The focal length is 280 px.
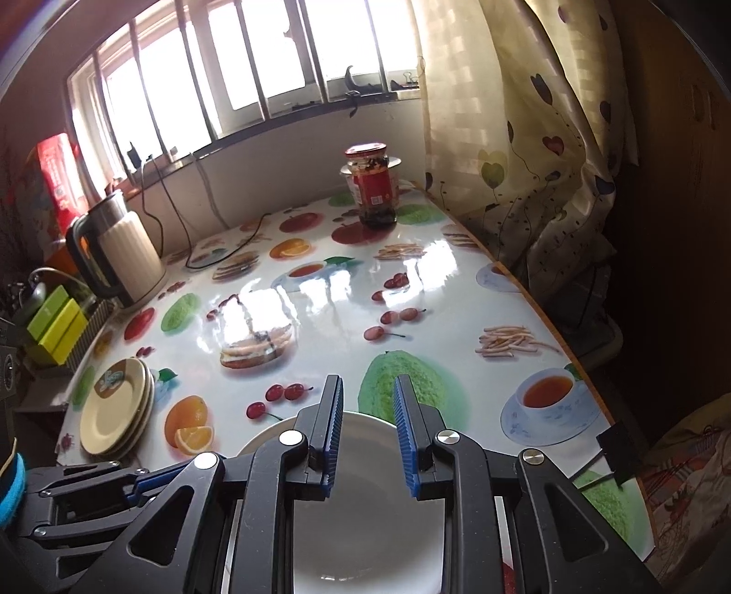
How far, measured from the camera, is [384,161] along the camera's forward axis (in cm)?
38.6

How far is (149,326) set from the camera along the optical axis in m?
0.383

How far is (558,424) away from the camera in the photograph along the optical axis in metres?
0.171

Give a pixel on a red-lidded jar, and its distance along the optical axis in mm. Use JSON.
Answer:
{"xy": [373, 185], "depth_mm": 403}

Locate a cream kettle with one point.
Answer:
(119, 247)

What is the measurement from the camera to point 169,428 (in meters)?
0.233

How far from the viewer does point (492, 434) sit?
183mm

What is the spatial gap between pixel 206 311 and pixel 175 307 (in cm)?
9.8

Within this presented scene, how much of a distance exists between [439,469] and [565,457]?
0.167 meters

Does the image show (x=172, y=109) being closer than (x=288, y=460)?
No

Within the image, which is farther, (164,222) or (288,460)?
(164,222)

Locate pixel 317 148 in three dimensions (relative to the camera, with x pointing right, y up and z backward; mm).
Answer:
(-111, 375, -565)

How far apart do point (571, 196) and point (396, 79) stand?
1.598 ft

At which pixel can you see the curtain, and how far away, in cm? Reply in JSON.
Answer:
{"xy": [526, 137], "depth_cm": 42.2}

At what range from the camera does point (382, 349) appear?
0.268 meters

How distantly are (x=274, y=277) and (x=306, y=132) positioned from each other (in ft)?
1.244

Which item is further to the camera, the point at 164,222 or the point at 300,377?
the point at 164,222

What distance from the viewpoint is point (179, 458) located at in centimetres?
20.5

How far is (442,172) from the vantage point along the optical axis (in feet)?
1.709

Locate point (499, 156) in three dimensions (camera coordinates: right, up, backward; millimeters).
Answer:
(239, 276, -407)
